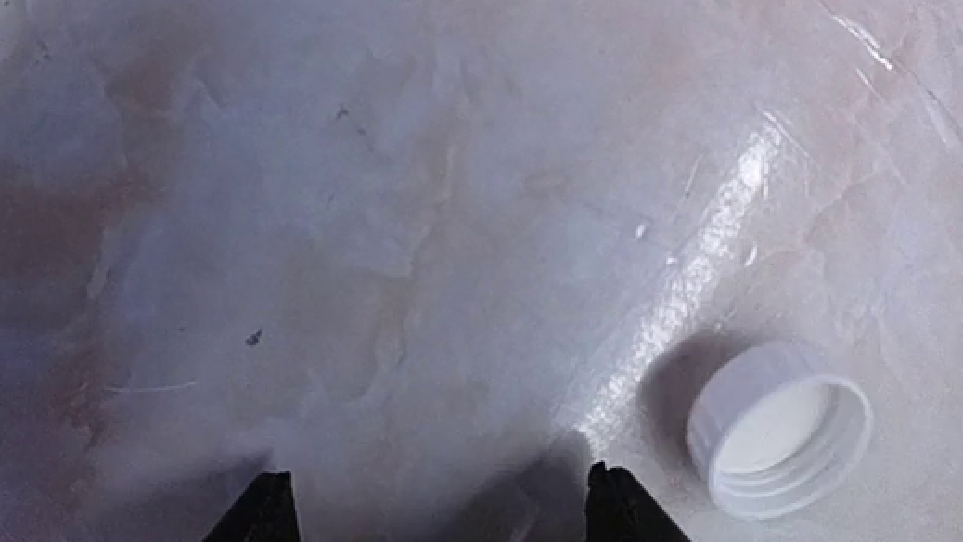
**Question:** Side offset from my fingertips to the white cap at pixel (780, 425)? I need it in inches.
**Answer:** It's 2.4 inches to the right.

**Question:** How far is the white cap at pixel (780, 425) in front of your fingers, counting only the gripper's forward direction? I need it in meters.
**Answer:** Roughly 0.009 meters ahead of the tips.

